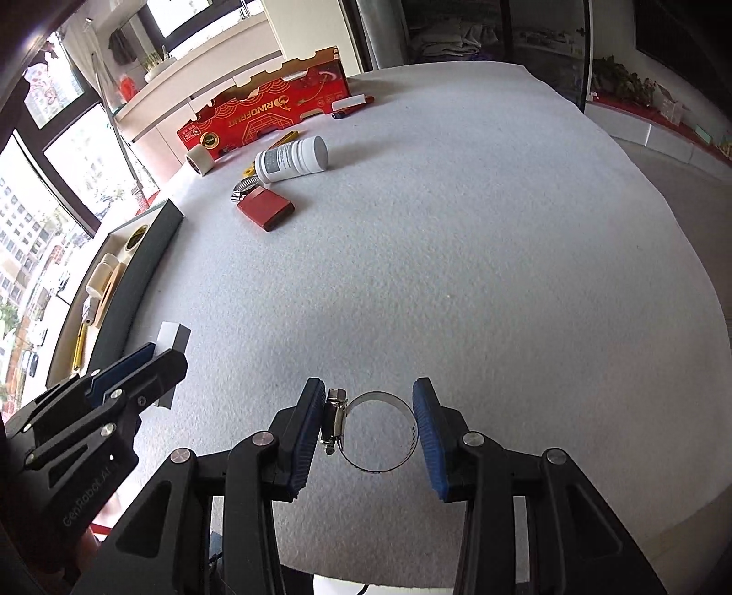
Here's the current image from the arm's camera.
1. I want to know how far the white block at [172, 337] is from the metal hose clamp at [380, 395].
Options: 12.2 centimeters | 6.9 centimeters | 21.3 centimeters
12.2 centimeters
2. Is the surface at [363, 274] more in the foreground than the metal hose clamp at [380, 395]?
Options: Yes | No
No
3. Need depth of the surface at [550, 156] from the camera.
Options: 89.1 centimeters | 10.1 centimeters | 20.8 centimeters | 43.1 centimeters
20.8 centimeters
